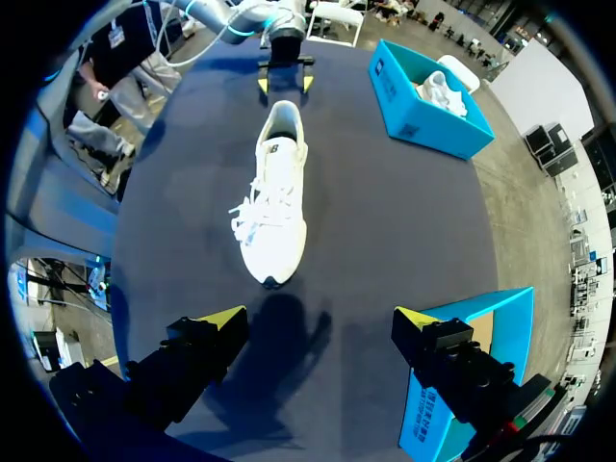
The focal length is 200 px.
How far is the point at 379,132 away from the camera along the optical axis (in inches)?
17.41

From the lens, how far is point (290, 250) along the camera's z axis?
27.7 cm

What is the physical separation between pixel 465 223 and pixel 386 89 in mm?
411

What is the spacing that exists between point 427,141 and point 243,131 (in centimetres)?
45.3

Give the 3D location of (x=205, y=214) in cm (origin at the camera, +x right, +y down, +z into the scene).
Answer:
(-21.2, -4.1, 32.6)

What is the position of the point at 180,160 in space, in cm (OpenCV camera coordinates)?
(-30.7, -16.6, 34.0)

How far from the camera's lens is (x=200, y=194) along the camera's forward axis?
0.332 meters

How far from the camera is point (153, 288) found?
27.4cm

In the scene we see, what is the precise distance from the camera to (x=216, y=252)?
0.315 meters

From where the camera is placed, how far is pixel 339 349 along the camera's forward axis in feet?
1.019

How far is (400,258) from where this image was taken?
370mm

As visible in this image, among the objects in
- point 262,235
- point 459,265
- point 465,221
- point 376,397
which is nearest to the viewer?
point 262,235

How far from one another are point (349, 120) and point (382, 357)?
0.524 m

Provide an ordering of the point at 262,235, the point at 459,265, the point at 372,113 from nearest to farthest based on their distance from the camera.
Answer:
the point at 262,235, the point at 459,265, the point at 372,113

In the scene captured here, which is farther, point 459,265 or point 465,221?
point 465,221

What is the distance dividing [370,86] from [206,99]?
1.599ft

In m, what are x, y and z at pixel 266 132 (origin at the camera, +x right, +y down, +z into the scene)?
(-0.095, -0.178, 0.305)

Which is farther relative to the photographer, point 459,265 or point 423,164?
point 423,164

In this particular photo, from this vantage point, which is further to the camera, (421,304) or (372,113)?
(372,113)

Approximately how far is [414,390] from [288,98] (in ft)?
2.371

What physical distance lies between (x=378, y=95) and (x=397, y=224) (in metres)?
0.395

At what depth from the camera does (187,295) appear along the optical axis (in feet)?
0.939

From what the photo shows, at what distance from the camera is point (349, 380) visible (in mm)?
298
